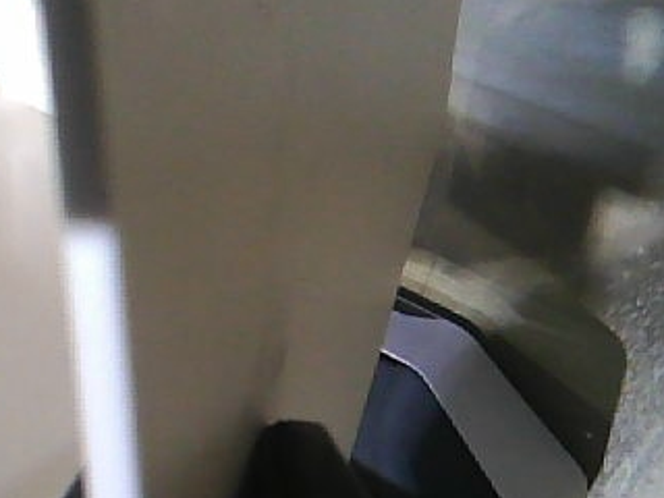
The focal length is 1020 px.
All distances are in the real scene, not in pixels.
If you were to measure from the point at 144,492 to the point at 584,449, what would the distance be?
2.364ft

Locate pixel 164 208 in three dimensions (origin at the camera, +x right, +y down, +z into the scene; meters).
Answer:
(-0.013, -0.003, 0.078)

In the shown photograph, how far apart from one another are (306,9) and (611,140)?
2.112ft

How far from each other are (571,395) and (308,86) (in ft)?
2.261

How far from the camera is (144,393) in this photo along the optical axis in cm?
7.8

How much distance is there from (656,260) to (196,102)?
678 millimetres

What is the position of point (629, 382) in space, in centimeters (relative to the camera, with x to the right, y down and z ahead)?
(20.4, 9.3, 75.0)

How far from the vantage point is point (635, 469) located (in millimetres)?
757

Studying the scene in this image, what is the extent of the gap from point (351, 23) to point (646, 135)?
62.2 cm

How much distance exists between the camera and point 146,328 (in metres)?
0.076

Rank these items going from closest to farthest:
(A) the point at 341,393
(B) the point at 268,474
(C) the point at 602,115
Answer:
(B) the point at 268,474 < (A) the point at 341,393 < (C) the point at 602,115

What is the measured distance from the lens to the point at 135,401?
0.077m

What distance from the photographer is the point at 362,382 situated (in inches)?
9.08

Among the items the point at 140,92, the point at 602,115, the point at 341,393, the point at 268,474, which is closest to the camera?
the point at 140,92

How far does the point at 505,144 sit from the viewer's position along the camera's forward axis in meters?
0.750

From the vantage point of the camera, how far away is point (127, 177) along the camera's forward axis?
7.0cm

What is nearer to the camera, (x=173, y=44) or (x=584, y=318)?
(x=173, y=44)

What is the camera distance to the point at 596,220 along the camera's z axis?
0.735 metres

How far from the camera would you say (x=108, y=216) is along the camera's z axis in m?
0.069

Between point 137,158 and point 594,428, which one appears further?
point 594,428

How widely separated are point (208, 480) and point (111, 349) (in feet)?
0.094

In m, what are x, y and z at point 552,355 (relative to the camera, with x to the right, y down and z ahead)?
(0.157, 0.077, 0.770)

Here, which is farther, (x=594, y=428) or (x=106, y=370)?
(x=594, y=428)
